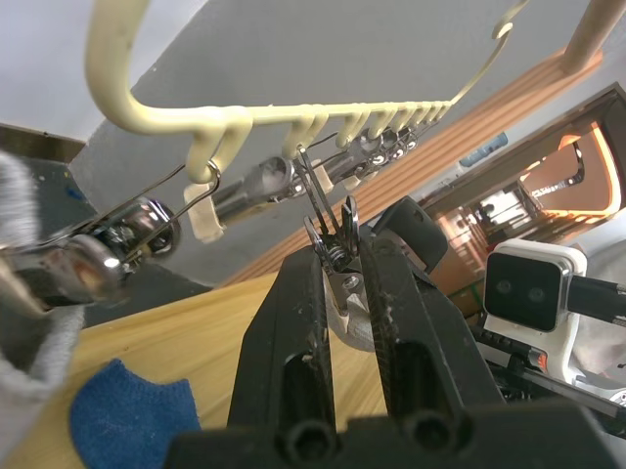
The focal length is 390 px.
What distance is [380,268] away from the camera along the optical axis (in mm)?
84

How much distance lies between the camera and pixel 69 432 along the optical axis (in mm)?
244

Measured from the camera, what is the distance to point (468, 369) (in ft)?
0.20

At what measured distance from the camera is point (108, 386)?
0.27 meters

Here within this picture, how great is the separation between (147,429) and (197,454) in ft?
0.91

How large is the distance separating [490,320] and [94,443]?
263 mm

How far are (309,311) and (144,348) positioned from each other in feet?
0.94

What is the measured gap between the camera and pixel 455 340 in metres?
0.07

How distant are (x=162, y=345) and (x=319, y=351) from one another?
0.988 ft

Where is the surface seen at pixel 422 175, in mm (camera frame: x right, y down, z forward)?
(137, -77, 490)

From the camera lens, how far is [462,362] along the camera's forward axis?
2.49 inches

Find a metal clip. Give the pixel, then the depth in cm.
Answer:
(331,242), 11.4 cm

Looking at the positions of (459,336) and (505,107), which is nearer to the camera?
(459,336)

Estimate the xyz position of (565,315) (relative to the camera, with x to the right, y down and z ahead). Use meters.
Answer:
(0.119, 0.038, 0.181)

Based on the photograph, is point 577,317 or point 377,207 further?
point 377,207

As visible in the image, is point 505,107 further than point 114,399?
Yes

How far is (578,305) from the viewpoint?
0.17 metres

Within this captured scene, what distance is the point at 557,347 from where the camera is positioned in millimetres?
186
